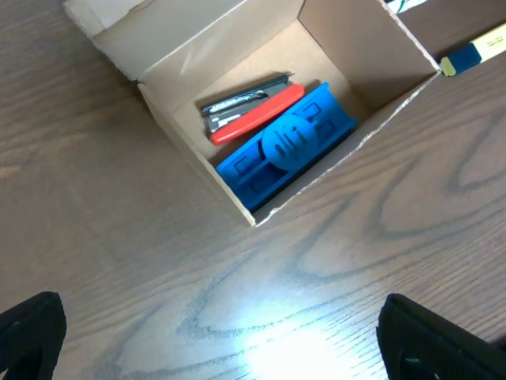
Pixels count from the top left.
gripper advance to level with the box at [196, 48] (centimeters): 21.8
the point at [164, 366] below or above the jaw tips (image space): below
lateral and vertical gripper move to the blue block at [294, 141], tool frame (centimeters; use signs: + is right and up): +7.2, -2.8
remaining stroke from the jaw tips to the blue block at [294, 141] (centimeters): 24.0
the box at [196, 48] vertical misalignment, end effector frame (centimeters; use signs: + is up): +5.5
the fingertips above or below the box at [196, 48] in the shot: below
